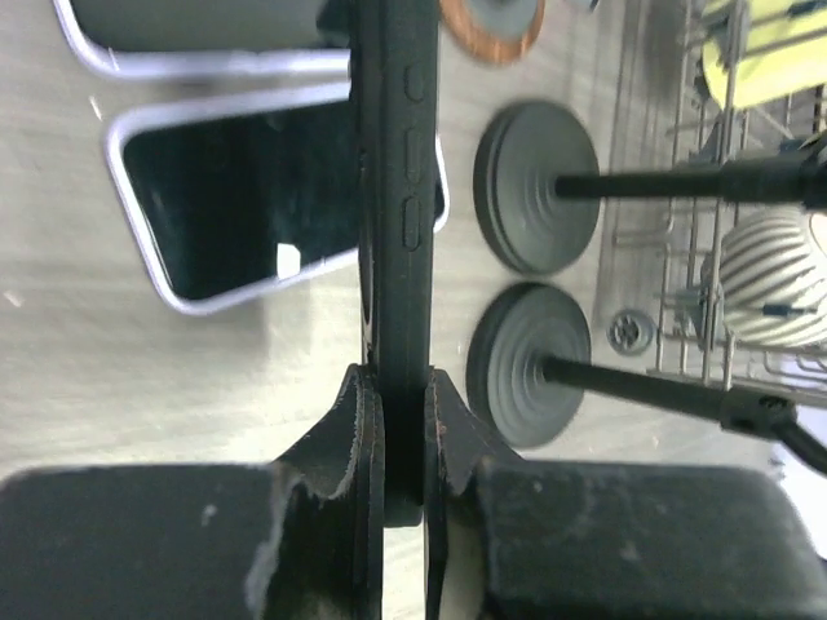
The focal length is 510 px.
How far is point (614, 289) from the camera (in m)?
0.404
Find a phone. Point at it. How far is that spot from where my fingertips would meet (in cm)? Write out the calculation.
Where the fingertips would meet: pixel (403, 375), depth ≈ 14.9 cm
Phone: pixel (237, 184), depth ≈ 20.3 cm
Ahead = object depth - fingertip depth = 20.3 - 14.9 = 5.4 cm
Right of the fingertips ≈ -6.8 cm
Down from the fingertips ≈ -7.0 cm
Distance = √(ahead² + right² + down²) = √(5.4² + (-6.8)² + (-7.0)²) = 11.2 cm
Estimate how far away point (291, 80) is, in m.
0.216
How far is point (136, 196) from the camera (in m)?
0.182
